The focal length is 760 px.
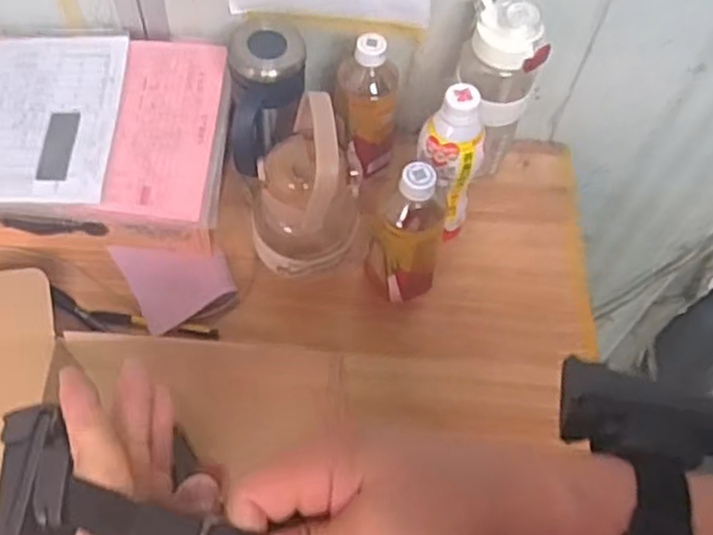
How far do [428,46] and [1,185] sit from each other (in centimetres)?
46.6

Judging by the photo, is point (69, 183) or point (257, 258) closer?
point (69, 183)

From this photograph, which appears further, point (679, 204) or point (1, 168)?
point (679, 204)

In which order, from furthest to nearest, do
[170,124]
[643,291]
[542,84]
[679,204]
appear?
[643,291]
[679,204]
[542,84]
[170,124]

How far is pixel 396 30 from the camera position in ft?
2.649

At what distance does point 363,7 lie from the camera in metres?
0.785

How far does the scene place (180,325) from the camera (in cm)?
77.0

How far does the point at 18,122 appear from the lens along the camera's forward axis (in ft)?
2.519

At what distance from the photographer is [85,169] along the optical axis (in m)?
0.747

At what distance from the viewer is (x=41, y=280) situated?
2.332 ft

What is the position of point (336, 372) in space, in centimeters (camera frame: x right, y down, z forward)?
(-1.9, 9.8, 71.8)

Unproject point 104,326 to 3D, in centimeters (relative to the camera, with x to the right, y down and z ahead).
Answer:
(-26.4, 6.1, 78.3)

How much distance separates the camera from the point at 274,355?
0.718 metres

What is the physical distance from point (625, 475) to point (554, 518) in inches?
1.44

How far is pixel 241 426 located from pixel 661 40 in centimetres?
57.3

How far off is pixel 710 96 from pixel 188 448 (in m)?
0.670

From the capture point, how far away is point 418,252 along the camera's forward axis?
28.78 inches

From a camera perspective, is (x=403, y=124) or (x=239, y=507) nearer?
(x=239, y=507)

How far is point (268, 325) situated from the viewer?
2.614 ft

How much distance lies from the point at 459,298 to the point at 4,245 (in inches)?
19.63

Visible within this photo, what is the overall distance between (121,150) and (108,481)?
0.512 metres

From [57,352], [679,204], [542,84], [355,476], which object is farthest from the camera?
[679,204]

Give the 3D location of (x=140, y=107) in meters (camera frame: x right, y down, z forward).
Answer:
(-0.227, -0.168, 0.786)
